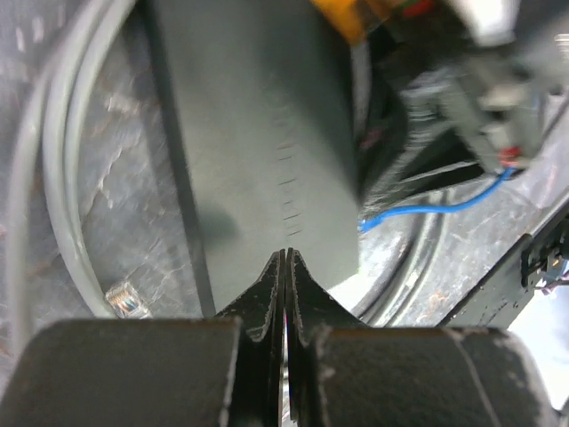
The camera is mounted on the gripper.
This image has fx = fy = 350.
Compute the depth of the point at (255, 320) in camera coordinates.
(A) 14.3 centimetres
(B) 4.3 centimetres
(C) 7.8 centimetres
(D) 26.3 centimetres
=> (C) 7.8 centimetres
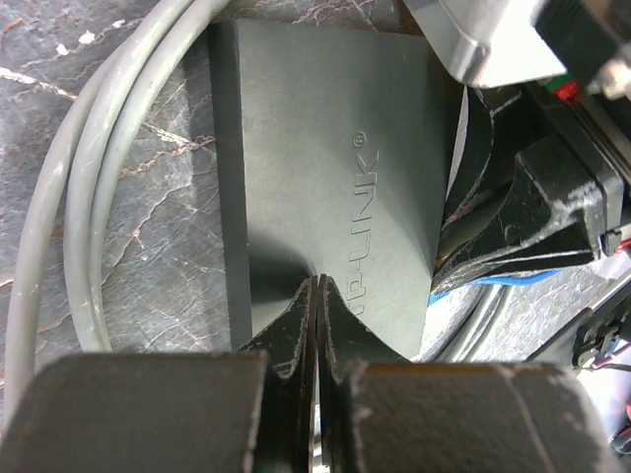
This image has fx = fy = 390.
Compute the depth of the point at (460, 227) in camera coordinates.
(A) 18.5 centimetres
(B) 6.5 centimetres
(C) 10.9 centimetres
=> (A) 18.5 centimetres
